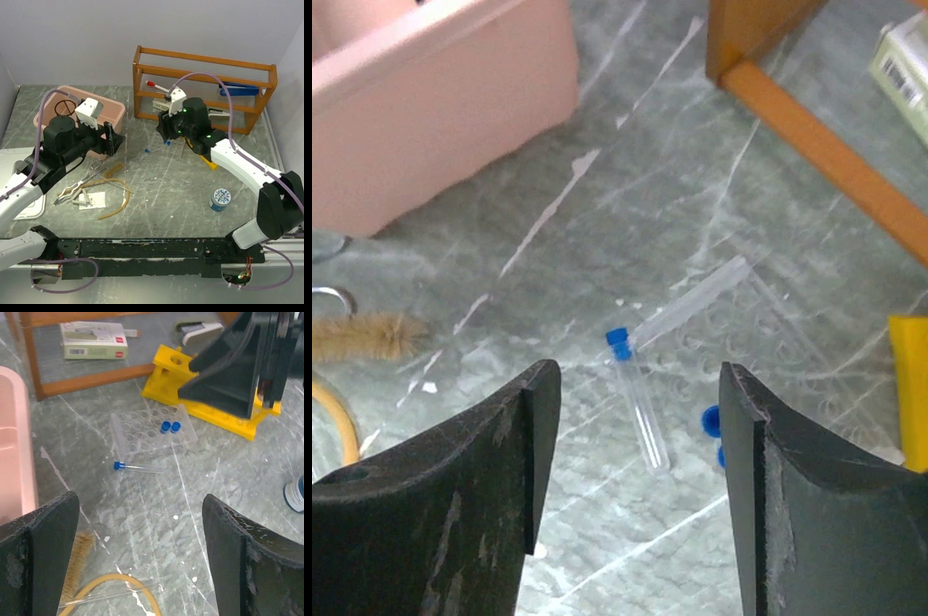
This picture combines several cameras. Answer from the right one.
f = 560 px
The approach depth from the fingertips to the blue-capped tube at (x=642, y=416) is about 72 mm.
